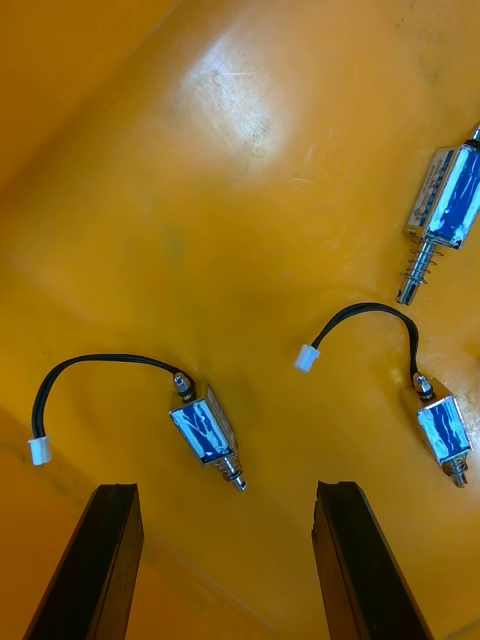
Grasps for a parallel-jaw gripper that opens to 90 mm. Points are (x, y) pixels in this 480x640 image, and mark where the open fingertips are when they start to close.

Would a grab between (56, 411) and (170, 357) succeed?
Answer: No

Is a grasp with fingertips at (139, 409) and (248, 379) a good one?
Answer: Yes

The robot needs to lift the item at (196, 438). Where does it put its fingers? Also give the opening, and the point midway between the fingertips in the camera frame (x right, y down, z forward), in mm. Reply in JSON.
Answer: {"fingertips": [[168, 448], [256, 415]], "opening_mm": 39, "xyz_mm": [-8, 50, 161]}

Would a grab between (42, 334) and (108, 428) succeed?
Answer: Yes

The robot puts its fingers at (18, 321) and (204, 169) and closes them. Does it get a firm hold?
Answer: No

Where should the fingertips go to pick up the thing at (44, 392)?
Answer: [[0, 385], [166, 372]]

